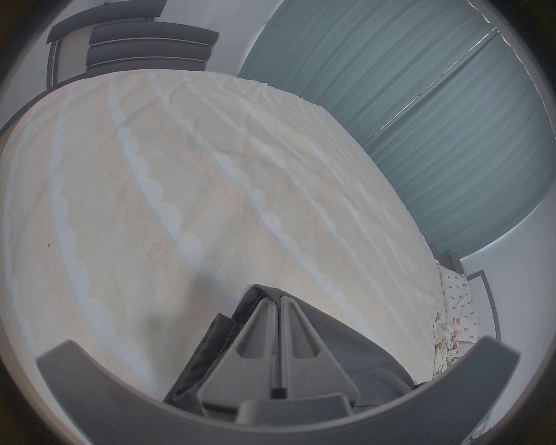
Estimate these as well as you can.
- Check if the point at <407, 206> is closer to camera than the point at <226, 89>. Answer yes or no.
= no
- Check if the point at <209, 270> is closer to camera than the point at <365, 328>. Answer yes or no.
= yes
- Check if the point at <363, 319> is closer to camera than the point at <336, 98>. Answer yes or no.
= yes
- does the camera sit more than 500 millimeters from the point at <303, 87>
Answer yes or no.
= yes
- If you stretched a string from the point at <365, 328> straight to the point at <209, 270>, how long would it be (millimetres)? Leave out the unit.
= 201
